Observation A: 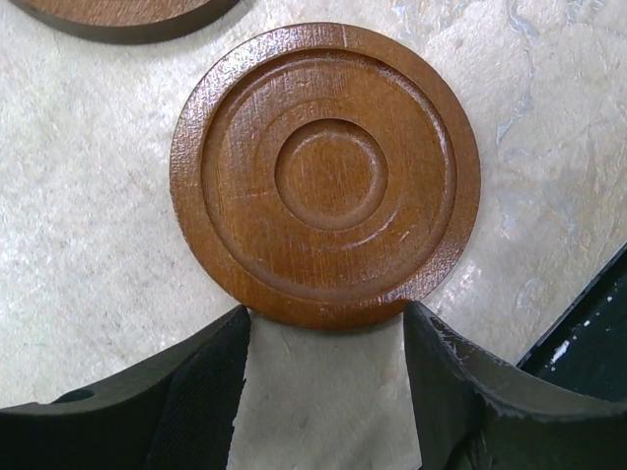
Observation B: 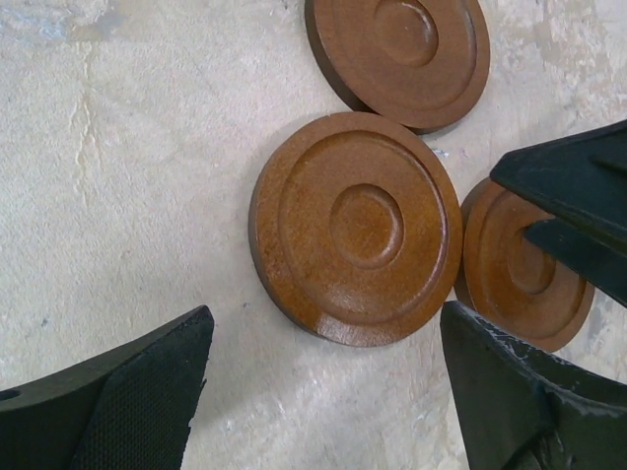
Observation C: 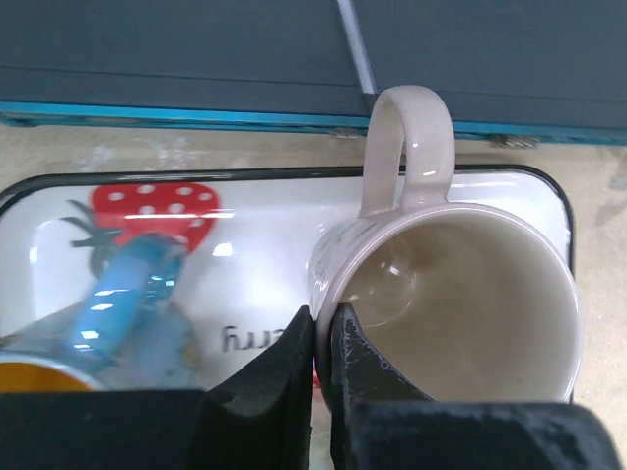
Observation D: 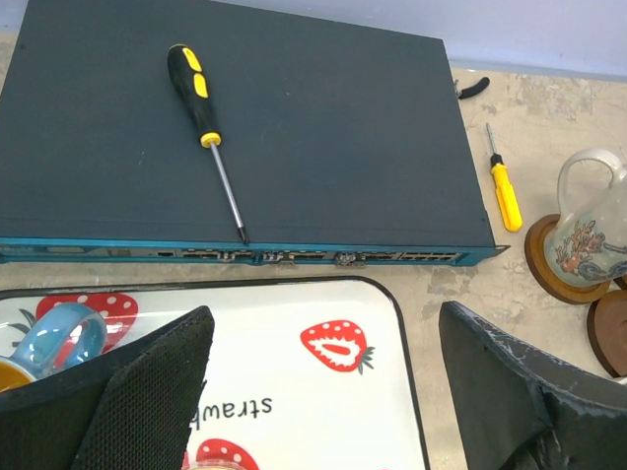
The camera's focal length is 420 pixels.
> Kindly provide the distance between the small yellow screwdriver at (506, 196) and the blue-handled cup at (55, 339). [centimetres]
44.4
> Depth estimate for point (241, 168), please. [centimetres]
38.7
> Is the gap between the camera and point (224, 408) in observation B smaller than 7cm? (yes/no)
No
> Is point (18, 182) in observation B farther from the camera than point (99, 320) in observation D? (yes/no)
No
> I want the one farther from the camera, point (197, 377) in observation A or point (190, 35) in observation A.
point (190, 35) in observation A
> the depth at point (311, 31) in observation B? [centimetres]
20.2
